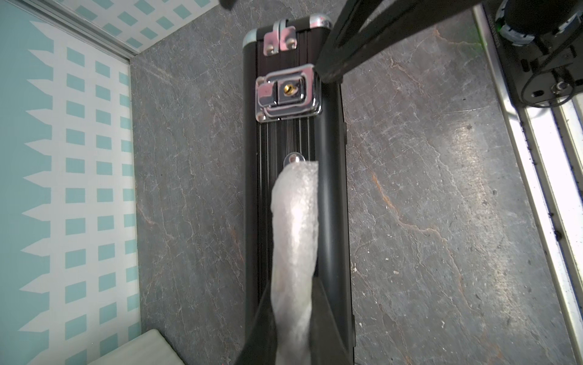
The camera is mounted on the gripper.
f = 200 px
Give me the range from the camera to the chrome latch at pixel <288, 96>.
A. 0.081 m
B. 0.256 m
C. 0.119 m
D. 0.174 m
C
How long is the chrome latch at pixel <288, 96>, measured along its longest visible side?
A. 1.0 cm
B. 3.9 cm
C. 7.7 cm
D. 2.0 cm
B
